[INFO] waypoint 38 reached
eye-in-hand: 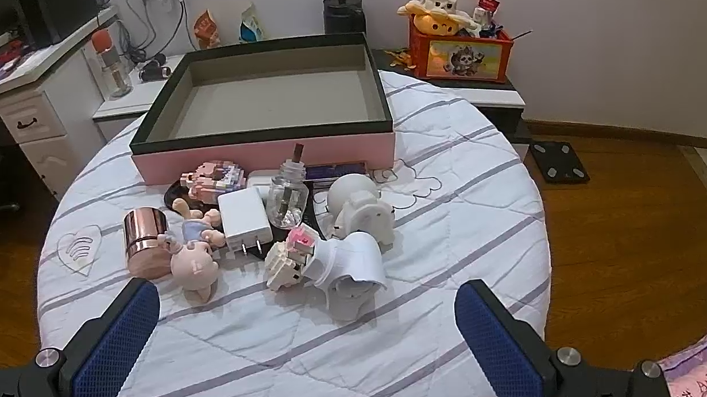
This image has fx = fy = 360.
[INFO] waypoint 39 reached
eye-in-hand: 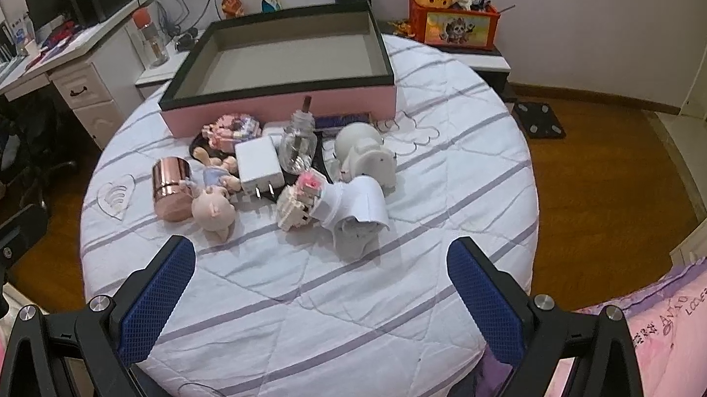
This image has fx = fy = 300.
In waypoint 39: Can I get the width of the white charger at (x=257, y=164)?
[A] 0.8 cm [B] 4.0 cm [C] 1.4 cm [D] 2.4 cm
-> B
